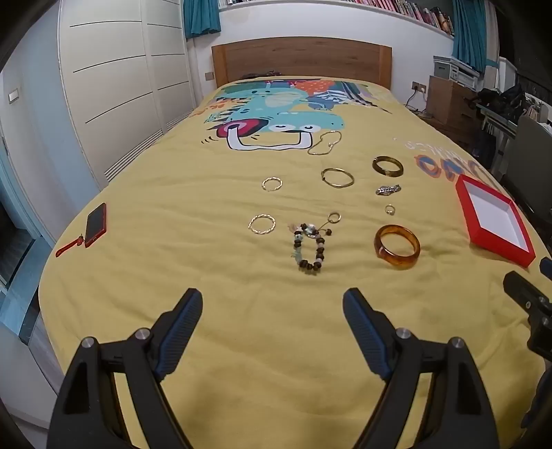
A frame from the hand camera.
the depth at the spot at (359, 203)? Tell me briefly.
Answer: 34.4 centimetres, roughly.
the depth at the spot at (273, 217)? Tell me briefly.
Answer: 33.8 centimetres, roughly.
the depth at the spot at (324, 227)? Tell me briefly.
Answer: 31.5 centimetres, roughly.
